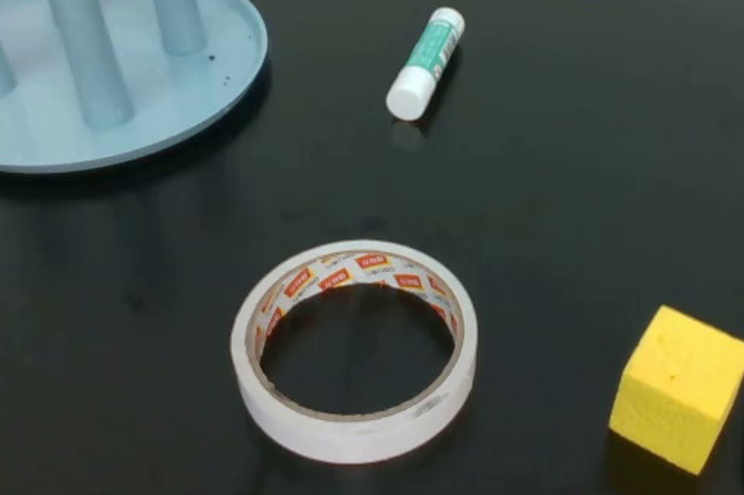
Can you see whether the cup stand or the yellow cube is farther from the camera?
The cup stand.
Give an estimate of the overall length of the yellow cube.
5.0 cm.
